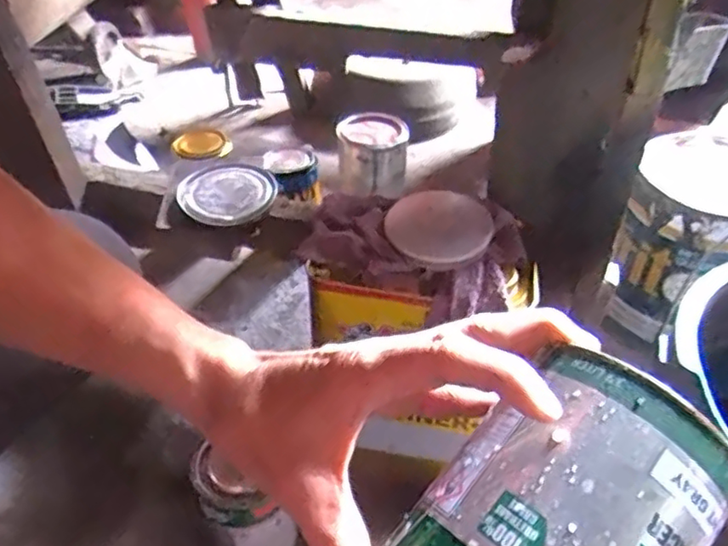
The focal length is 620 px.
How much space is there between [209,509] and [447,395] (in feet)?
0.789

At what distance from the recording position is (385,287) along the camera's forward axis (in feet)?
1.458

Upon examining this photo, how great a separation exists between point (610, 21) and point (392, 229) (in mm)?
196

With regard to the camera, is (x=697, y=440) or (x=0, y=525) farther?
(x=0, y=525)

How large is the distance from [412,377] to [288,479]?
69 mm

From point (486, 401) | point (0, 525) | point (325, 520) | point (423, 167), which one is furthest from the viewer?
point (423, 167)

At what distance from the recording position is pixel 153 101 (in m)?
1.195

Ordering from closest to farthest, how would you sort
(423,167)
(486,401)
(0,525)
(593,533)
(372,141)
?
(593,533) < (486,401) < (0,525) < (372,141) < (423,167)

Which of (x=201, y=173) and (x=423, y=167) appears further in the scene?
(x=423, y=167)

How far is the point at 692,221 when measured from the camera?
58.5cm

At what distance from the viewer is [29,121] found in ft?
1.839

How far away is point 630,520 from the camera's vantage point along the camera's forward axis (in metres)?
0.225

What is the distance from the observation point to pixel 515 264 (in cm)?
45.9

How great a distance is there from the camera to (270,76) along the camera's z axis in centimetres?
109.8

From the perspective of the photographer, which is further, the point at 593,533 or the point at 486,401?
the point at 486,401

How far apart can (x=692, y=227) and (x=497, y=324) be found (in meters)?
0.410

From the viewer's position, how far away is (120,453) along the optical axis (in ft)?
2.049

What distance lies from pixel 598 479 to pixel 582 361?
0.164 feet

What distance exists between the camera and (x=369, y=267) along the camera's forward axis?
0.443m

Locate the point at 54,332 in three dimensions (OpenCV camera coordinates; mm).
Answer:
(-152, 30, 313)

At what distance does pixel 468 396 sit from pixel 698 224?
39.3 cm

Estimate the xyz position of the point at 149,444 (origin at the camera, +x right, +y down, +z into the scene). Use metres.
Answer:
(-0.216, 0.173, 0.636)

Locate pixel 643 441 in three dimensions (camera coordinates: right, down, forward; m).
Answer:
(0.107, 0.064, 0.233)
